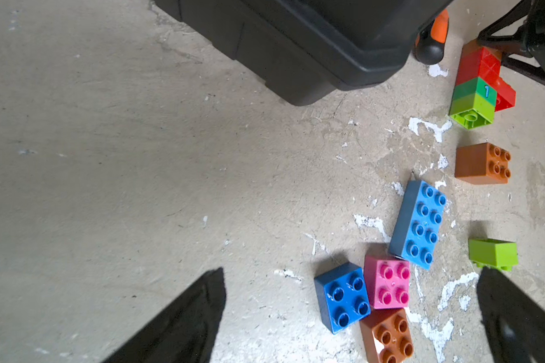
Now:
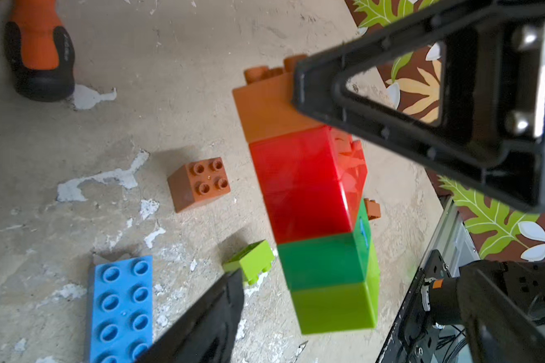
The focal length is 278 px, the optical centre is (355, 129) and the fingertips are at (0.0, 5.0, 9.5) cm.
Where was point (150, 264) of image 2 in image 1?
[443, 202]
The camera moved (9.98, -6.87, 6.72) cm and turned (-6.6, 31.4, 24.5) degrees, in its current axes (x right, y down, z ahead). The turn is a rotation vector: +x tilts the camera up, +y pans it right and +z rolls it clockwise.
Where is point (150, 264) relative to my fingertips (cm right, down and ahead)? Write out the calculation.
In image 1: (443, 202)
Lens distortion: small
With the camera's turn undone = (443, 202) rotated by (6.6, -31.4, -24.5) degrees = (305, 158)
Shift in x = 305 - 150 = 155 px
Pixels from centre = 305 - 355 = -50 px
Depth = (focal length * move right - pixels from centre * move ahead) / shift = (278 * 9.98 - (-50) * 6.72) / 155 = (2774.44 - (-336)) / 155 = 3110.44 / 155 = 20.1 cm
Right of the camera: about -14.8 cm
Down from the camera: about 9.2 cm
Offset = (right, down, depth) - fingertips = (-14.8, 9.2, 20.1) - (0.0, 5.0, 9.5) = (-14.8, 4.2, 10.6) cm
Between the fingers? no
